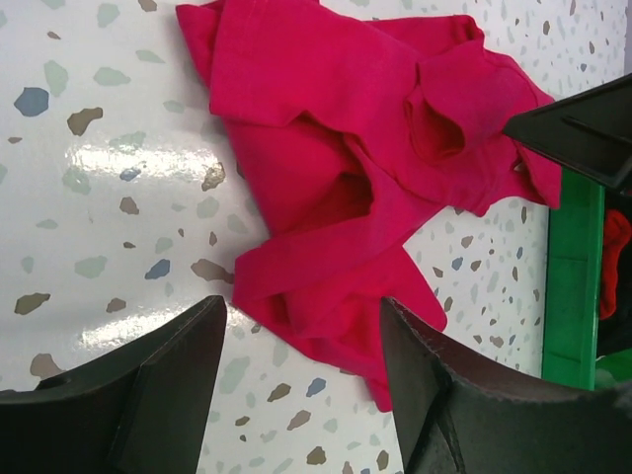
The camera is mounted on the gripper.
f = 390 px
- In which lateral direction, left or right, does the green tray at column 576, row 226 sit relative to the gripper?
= right
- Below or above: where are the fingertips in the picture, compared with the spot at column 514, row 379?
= Above.
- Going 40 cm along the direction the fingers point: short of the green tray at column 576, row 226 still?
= No.
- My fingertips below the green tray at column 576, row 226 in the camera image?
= Yes.
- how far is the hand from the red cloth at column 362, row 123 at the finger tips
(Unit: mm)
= 140
